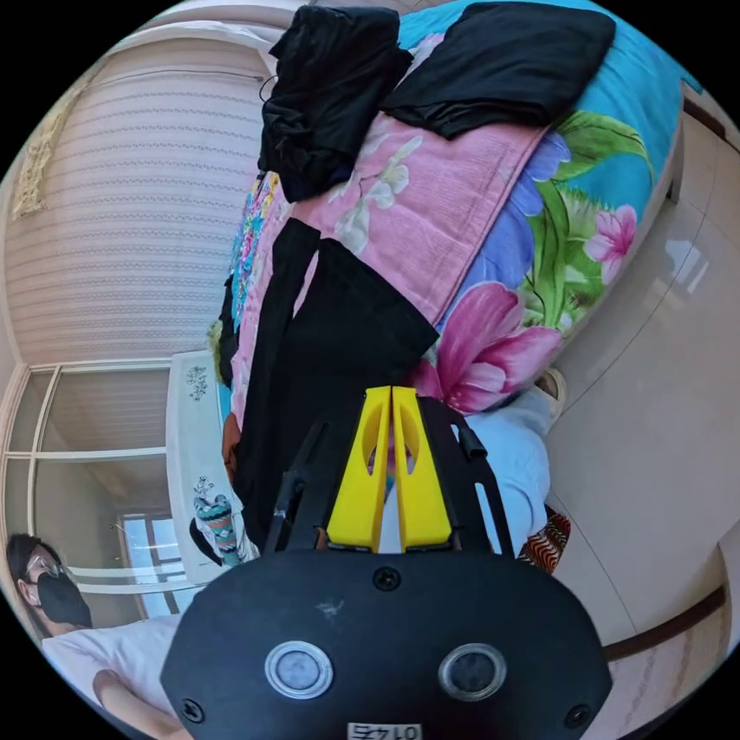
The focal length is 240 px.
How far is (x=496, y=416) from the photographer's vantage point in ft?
0.691

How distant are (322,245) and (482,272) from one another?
23.8 cm

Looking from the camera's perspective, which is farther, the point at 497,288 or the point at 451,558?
the point at 497,288

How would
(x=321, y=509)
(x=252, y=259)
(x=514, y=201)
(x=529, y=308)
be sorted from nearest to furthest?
1. (x=321, y=509)
2. (x=514, y=201)
3. (x=529, y=308)
4. (x=252, y=259)

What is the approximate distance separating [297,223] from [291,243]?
0.131 ft

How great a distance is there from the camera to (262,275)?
605 millimetres

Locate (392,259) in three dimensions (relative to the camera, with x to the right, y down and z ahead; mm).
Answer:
(20, -101, 210)

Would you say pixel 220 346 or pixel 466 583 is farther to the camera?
pixel 220 346

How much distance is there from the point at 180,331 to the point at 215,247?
0.806 metres

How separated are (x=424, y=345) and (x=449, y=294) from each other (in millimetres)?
45

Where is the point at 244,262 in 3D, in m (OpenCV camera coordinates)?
(-0.579, -0.500, 0.996)

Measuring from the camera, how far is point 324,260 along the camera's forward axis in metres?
0.301

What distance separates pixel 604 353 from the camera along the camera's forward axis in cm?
41.1

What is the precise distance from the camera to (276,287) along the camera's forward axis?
47.4 centimetres

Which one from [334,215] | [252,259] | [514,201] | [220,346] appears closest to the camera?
[514,201]

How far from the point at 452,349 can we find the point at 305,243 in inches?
12.22

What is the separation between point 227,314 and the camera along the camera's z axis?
1.310 metres

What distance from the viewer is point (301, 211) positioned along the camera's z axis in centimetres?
40.6

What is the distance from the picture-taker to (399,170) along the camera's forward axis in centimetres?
19.2

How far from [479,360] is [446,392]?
0.040m

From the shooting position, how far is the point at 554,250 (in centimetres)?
13.2

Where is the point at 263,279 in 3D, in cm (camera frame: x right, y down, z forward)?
(-28.0, -23.9, 59.2)

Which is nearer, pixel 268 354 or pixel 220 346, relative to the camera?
pixel 268 354
